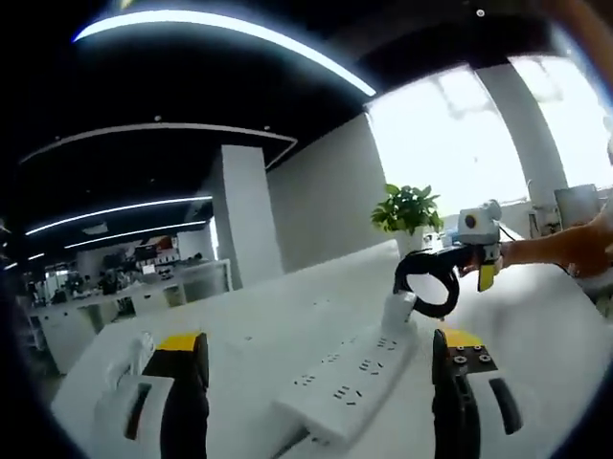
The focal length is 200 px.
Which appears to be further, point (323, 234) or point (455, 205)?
point (323, 234)

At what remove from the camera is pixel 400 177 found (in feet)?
7.118

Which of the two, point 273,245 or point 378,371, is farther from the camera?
point 273,245

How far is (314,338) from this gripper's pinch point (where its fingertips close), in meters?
0.221

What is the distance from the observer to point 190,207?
14.458 ft

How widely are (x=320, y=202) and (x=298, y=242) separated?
0.810 m

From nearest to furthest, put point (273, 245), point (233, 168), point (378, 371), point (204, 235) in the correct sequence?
1. point (378, 371)
2. point (233, 168)
3. point (273, 245)
4. point (204, 235)

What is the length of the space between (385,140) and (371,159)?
0.322 meters

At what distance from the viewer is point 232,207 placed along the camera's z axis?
243.6cm

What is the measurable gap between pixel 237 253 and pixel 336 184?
1.617m

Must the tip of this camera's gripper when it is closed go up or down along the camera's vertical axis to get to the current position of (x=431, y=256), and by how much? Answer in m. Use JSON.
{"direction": "up", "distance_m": 0.033}

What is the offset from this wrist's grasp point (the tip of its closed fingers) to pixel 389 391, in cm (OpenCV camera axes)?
(7.3, 9.6, 2.4)

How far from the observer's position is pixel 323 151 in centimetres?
272.9

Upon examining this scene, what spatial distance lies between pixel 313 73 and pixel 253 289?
92.63 inches

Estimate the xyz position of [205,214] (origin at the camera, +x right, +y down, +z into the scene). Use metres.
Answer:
(-2.947, -0.707, 4.755)

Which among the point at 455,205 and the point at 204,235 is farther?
the point at 204,235

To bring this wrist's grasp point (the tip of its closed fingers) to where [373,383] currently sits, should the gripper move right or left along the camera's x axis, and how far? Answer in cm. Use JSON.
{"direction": "right", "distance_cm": 5.5}

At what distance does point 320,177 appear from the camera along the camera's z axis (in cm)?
283.7

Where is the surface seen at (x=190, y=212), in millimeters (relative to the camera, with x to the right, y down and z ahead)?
(-3252, -735, 4434)

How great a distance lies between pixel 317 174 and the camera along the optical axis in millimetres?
2867

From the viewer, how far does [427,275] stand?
19.70 inches

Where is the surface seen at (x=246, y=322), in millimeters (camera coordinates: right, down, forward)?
(-167, 194, 435)

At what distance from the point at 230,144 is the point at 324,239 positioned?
198.2 centimetres

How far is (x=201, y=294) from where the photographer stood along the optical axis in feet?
4.138

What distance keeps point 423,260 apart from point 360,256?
965mm

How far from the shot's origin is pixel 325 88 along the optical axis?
6.723 feet

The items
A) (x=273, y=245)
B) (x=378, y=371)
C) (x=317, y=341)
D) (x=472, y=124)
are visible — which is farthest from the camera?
(x=273, y=245)
